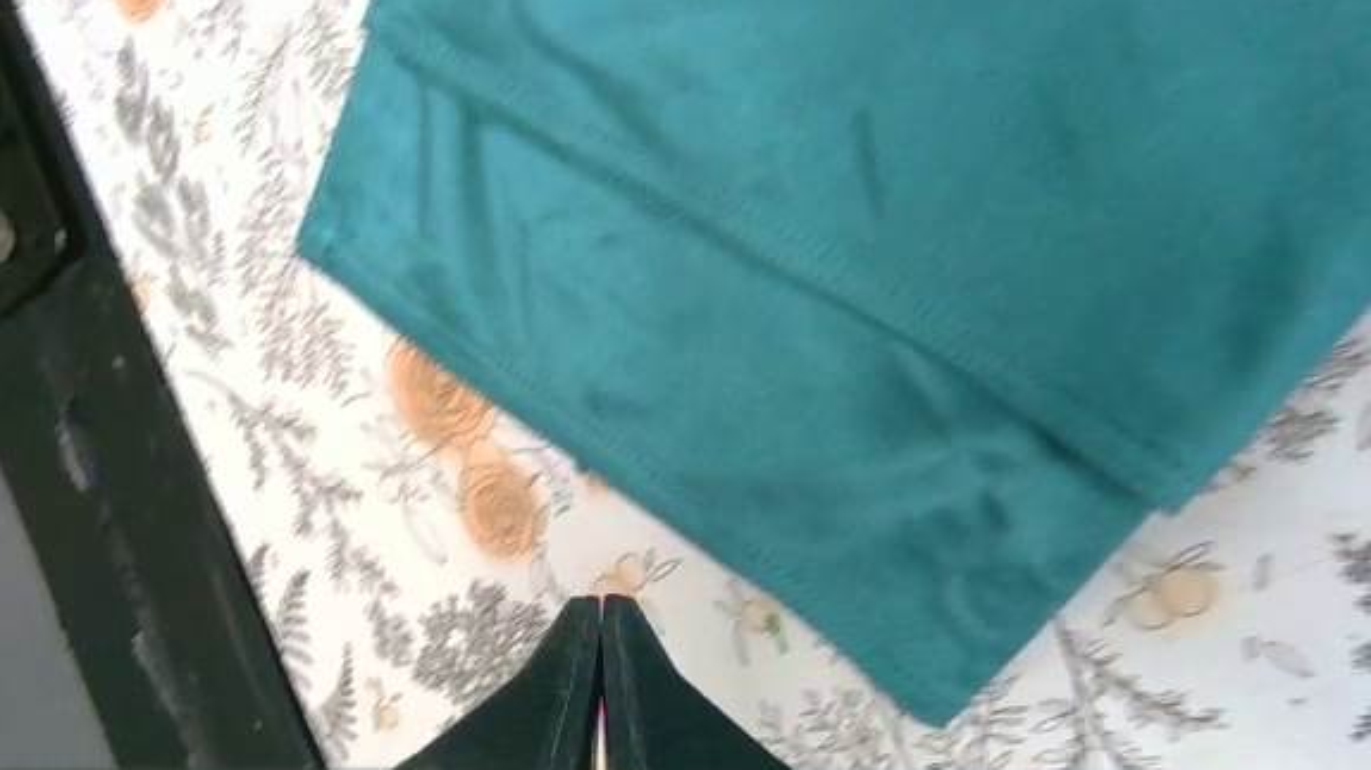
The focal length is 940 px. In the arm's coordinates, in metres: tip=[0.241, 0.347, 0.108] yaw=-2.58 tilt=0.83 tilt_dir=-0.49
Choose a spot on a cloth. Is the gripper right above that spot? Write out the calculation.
Cloth: at (933, 296)
Where the gripper would land: (779, 520)
Offset right in the picture ~ 0.033 m
Offset up in the picture ~ 0.052 m
Picture right, in the arm's axes = (cos(yaw), sin(yaw)) = (cos(-2.58), sin(-2.58)) = (-0.846, -0.533)
Picture up, in the arm's axes = (-sin(yaw), cos(yaw)) = (0.533, -0.846)
Move = offset right * picture right + offset up * picture up = 0.033 * (-0.846, -0.533) + 0.052 * (0.533, -0.846) = (0.000, -0.062) m
Target = tip + move = (0.241, 0.347) + (0.000, -0.062) = (0.241, 0.285) m
Distance to move = sqrt(0.000**2 + (-0.062)**2) = 0.062 m
Lined up (within 0.02 m)? 0.062 >= 0.02, so no
